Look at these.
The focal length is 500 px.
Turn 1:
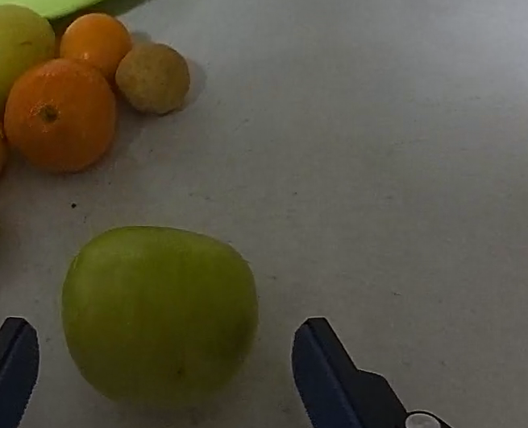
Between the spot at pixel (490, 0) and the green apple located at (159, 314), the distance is 0.24 m.
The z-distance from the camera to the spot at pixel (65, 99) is 0.15 m.
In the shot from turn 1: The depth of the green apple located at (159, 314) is 0.10 m.
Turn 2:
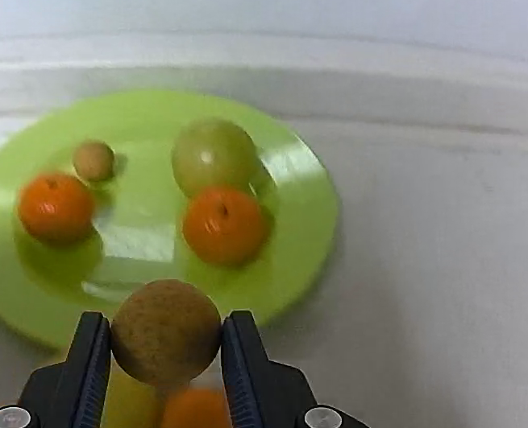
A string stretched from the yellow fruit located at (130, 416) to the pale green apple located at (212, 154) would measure 0.15 m.
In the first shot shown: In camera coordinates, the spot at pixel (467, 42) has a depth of 0.22 m.
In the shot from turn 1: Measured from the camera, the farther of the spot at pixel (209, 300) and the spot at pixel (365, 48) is the spot at pixel (365, 48).
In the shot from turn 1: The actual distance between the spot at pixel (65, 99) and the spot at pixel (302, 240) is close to 0.09 m.
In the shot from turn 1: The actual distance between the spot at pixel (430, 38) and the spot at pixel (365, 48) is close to 0.03 m.
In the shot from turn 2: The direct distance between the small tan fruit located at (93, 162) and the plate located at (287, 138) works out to 0.12 m.
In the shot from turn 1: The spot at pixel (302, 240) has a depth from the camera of 0.16 m.
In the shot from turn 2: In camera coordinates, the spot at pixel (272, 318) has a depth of 0.23 m.
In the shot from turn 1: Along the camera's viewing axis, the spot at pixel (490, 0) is 0.24 m out.
